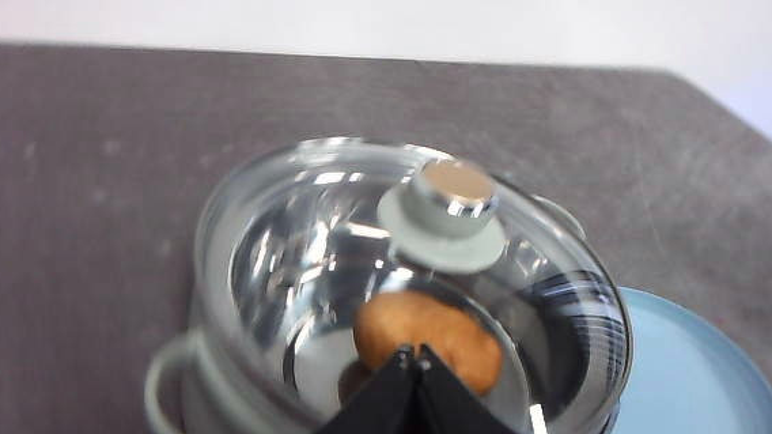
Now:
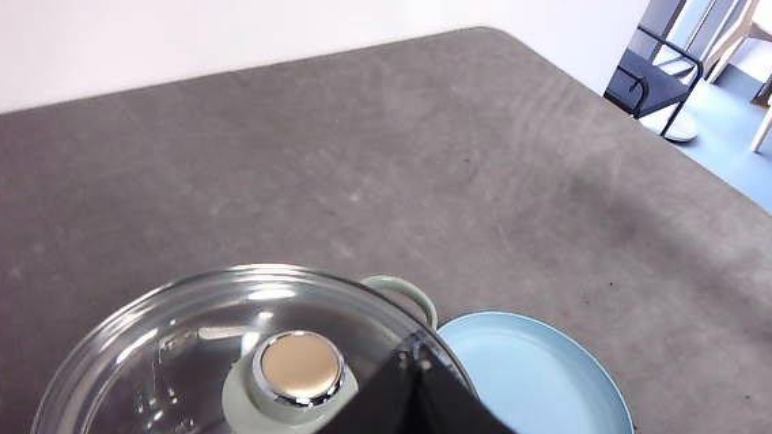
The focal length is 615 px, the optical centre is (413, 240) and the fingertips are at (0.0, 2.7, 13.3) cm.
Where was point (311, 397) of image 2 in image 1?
[463, 207]
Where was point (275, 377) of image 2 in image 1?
[435, 181]
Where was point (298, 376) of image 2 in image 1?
[454, 189]
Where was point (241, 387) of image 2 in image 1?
[397, 203]
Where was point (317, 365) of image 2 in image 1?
[474, 186]
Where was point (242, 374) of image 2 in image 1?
[399, 195]
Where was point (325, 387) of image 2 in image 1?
[476, 201]
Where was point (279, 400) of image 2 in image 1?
[435, 203]
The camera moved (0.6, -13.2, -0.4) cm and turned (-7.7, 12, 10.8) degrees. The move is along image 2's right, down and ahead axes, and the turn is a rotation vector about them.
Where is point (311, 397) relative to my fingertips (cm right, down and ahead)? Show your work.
Match in image 1: (463, 207)
Lens distortion: small
Without the rotation = (463, 207) rotated by (7.7, -12, -10.8) degrees = (319, 126)
Disparity in y = 126 − 397 = -271 px
Pixels from centre = 126 − 240 = -114 px
Depth = (focal length × move down − pixels from centre × move ahead) ÷ disparity = (615 × (-13.2) − (-114) × (-0.4)) ÷ (-271) = (-8118 − 45.6) ÷ (-271) = -8163.6 ÷ (-271) = 30.1 cm
Right of the camera = (x − centre x) × depth ÷ focal length = (311 − 413) × 30.1 ÷ 615 = -5.0 cm
Down from the camera = (y − centre y) × depth ÷ focal length = (397 − 240) × 30.1 ÷ 615 = 7.7 cm
From the fingertips = (right, down, depth) − fingertips = (-5.0, 7.7, 30.1) − (0.0, 2.7, 13.3) = (-5.0, 5.0, 16.8) cm
Would closing now pinch that exact spot? no
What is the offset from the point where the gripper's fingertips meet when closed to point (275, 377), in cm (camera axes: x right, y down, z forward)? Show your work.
Match in image 1: (435, 181)
Lens distortion: small
Without the rotation = (435, 181) rotated by (7.7, -12, -10.8) degrees = (285, 104)
Disparity in y = 104 − 377 = -273 px
Pixels from centre = 104 − 240 = -136 px
Depth = (focal length × move down − pixels from centre × move ahead) ÷ disparity = (615 × (-13.2) − (-136) × (-0.4)) ÷ (-273) = (-8118 − 54.4) ÷ (-273) = -8172.4 ÷ (-273) = 29.9 cm
Right of the camera = (x − centre x) × depth ÷ focal length = (275 − 413) × 29.9 ÷ 615 = -6.7 cm
Down from the camera = (y − centre y) × depth ÷ focal length = (377 − 240) × 29.9 ÷ 615 = 6.7 cm
From the fingertips = (right, down, depth) − fingertips = (-6.7, 6.7, 29.9) − (0.0, 2.7, 13.3) = (-6.7, 4.0, 16.6) cm
Would closing now pinch that exact spot? no
